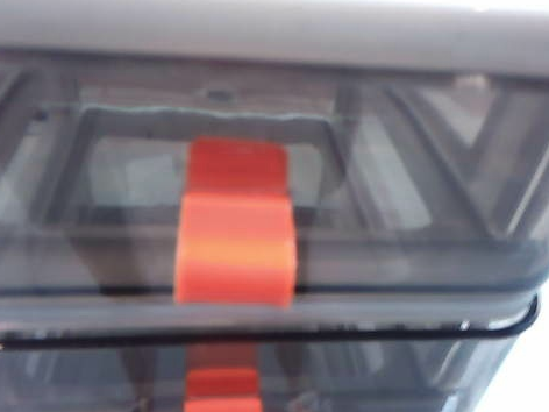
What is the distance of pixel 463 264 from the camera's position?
0.11m

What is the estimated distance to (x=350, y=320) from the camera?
11.5 cm

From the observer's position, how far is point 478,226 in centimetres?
10.7

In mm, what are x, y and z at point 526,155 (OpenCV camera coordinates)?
(47, -9, 99)

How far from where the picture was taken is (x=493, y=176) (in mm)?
101

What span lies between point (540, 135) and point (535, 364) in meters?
0.17

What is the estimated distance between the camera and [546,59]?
0.09 meters

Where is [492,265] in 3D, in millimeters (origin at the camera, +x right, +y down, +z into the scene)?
(46, 13, 112)

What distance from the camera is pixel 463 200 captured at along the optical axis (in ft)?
0.34

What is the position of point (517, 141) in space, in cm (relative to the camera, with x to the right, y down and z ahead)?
(4.4, -1.2, 9.6)

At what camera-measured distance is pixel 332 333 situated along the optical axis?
0.12 metres

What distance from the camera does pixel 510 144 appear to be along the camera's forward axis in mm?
97

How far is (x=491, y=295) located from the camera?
11.5cm
